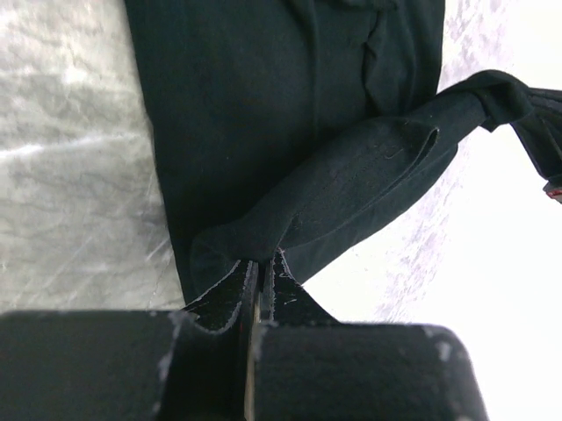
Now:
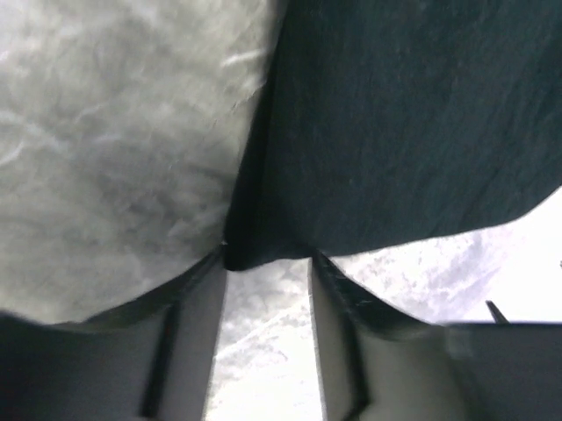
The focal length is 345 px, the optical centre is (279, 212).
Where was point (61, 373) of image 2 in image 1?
on the gripper
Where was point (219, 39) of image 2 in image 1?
[139, 253]
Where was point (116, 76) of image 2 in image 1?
[99, 297]
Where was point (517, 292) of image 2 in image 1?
[479, 222]
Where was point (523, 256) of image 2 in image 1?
[471, 192]
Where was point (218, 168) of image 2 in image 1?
[170, 299]
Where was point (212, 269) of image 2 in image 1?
on the gripper
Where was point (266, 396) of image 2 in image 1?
hidden
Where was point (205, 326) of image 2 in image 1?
on the gripper
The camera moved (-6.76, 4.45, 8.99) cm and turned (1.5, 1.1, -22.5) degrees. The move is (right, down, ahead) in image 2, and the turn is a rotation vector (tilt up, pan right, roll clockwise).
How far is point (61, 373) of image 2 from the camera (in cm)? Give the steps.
Same point in image 1: it moves with the camera, so can't triangulate
Depth by eye ≈ 4.3 cm
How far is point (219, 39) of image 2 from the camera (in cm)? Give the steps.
Same point in image 1: (139, 253)
Lens distortion: small
Without the rotation = (139, 253) rotated by (-1.5, -1.1, 22.5) degrees = (124, 204)
Shift in y = 204 - 39 = 165 px
Pixels from centre = 204 - 212 = -8 px
Depth = (focal length * move down - pixels from centre * move ahead) / shift = (345 * 4.45 - (-8) * 8.99) / 165 = (1535.25 - (-71.92)) / 165 = 1607.17 / 165 = 9.7 cm
